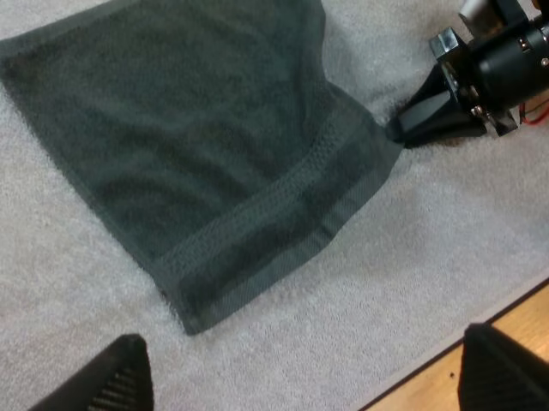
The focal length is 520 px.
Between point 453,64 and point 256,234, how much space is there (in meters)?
0.206

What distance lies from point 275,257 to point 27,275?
183mm

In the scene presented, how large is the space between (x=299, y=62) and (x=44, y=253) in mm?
270

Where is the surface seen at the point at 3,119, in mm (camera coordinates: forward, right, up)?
(406, -218, 74)

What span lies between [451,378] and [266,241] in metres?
0.189

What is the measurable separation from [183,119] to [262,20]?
13.0cm

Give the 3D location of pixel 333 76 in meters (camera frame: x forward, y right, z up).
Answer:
(0.492, 0.045, 0.130)

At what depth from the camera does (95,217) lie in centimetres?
40.1

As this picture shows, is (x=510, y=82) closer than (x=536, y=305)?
Yes

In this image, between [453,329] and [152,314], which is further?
[453,329]

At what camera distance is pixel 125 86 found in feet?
1.439

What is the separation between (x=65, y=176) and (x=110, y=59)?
110mm

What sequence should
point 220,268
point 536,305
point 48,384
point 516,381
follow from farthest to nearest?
point 536,305 → point 220,268 → point 48,384 → point 516,381

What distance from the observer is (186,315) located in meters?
0.391

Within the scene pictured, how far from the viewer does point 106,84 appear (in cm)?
43.5

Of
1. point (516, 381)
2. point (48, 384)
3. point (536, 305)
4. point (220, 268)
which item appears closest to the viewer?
point (516, 381)

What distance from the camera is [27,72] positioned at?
1.383 feet

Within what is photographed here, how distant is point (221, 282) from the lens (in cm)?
40.5

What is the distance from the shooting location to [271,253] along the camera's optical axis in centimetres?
42.3

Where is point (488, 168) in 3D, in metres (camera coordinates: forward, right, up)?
(0.504, 0.195, 0.045)

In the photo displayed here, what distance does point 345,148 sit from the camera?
453 mm

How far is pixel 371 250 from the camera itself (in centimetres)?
45.0

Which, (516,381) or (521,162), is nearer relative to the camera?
(516,381)
